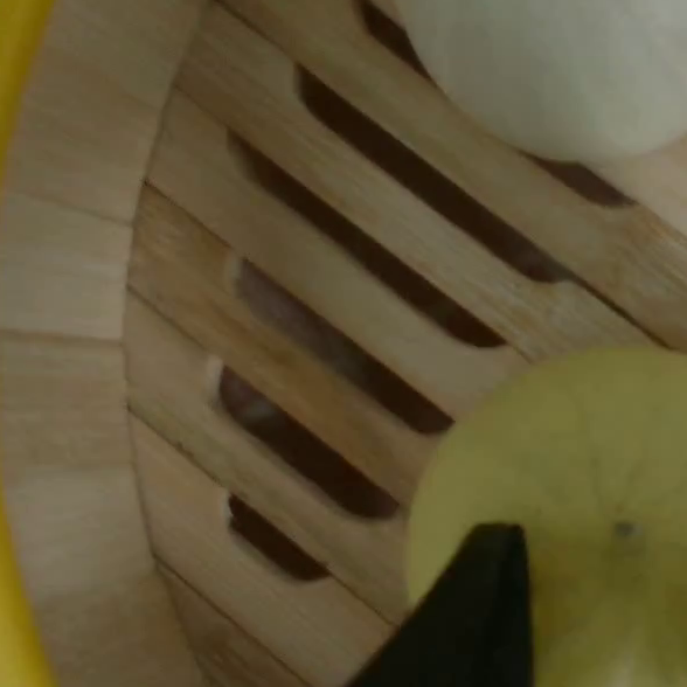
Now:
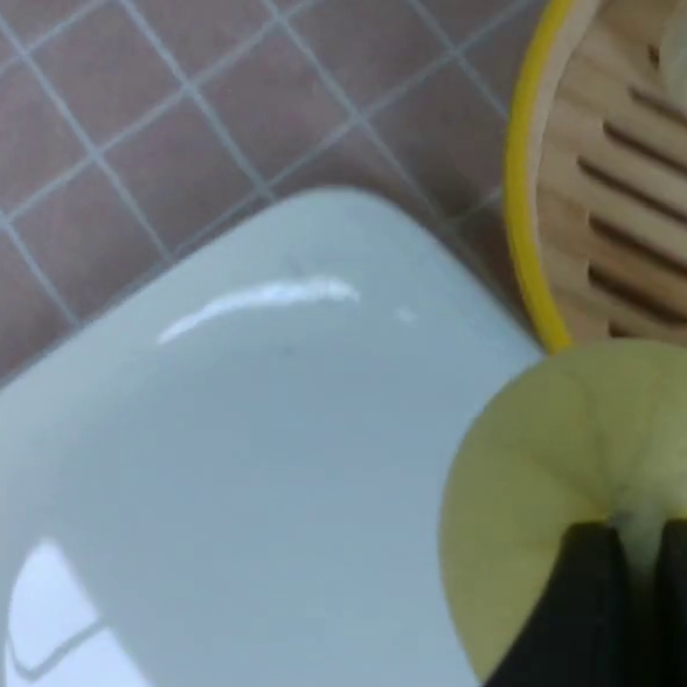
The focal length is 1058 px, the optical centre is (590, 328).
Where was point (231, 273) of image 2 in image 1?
out of view
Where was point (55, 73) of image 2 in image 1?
out of view
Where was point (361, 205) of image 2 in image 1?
out of view
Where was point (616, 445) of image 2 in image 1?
moved
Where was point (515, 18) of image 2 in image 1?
out of view
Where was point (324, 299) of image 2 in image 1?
out of view
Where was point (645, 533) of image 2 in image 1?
on the gripper
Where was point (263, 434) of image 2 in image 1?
out of view
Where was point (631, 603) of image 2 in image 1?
on the gripper
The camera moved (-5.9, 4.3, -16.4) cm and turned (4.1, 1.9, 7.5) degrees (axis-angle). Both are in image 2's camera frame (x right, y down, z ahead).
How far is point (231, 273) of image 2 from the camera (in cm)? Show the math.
Match in image 1: out of view, so can't triangulate
Estimated depth ≈ 34.9 cm
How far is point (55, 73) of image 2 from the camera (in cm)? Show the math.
Match in image 1: out of view, so can't triangulate
Estimated depth ≈ 37.9 cm
